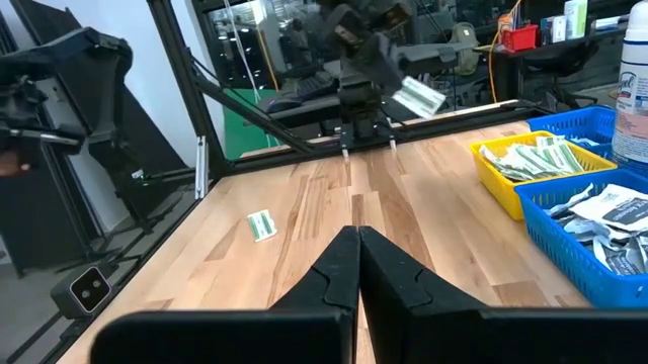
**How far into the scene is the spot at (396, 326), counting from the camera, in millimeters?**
I'd say 64 millimeters.

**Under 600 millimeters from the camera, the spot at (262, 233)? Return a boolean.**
True

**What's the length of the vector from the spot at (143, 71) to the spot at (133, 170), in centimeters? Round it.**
I'd say 281 centimeters.

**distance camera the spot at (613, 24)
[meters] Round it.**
2.20 meters, roughly.

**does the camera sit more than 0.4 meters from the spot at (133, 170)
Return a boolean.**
True

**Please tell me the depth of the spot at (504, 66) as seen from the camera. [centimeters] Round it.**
Roughly 260 centimeters from the viewpoint.

